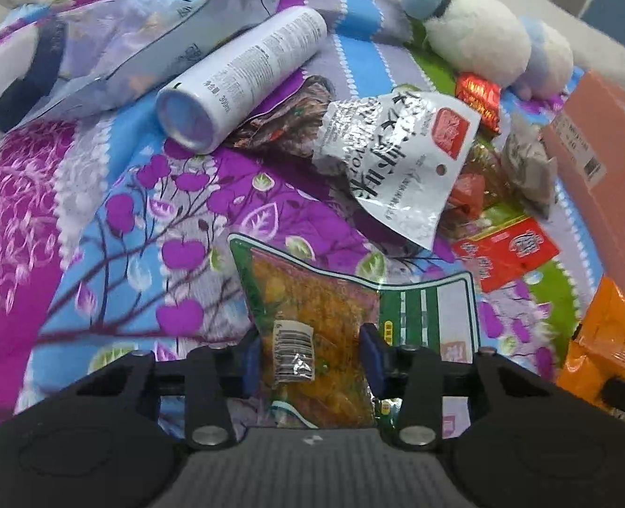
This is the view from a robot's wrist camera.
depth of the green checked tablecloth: not found
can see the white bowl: NO
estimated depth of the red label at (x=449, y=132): 21.8cm
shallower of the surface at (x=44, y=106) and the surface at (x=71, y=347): the surface at (x=71, y=347)
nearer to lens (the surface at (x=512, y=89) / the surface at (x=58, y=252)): the surface at (x=58, y=252)
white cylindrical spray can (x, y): (x=240, y=76)
